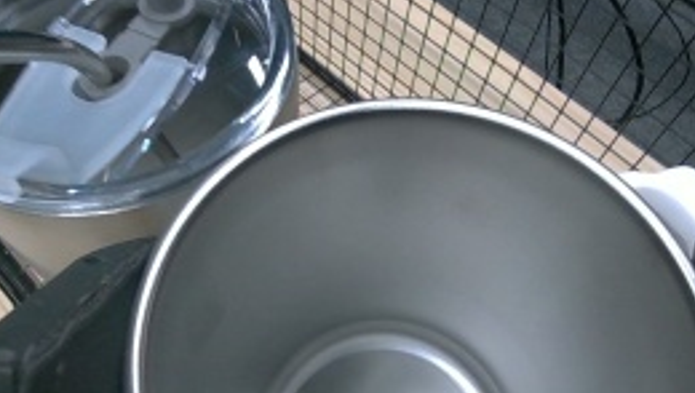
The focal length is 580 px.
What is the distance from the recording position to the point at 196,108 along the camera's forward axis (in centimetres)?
13.9

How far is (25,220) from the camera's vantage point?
0.119 meters

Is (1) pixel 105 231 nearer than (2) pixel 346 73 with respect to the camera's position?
Yes

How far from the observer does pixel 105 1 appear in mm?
152

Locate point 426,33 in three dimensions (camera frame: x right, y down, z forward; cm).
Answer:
(5.2, -10.7, 38.7)

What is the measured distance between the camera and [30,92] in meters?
0.134

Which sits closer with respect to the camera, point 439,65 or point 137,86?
point 137,86

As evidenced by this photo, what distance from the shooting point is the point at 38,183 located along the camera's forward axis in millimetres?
114

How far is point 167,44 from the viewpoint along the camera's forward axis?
0.148 m

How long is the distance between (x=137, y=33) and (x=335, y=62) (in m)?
0.249

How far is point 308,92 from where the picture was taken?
367mm

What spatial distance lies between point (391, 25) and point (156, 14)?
282 mm

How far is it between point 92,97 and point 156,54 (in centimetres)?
1.8

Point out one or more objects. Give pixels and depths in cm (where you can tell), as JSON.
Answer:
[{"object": "white handle", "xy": [690, 209]}, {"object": "open steel cup", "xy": [431, 346]}, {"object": "taller steel tumbler", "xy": [89, 76], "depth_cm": 13.5}]

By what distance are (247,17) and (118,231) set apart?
0.198 ft

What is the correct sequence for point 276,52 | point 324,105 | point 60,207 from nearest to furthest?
point 60,207 < point 276,52 < point 324,105

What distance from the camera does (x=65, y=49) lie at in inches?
5.02

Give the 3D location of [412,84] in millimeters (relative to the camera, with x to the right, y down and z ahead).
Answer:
(43, -73, 382)
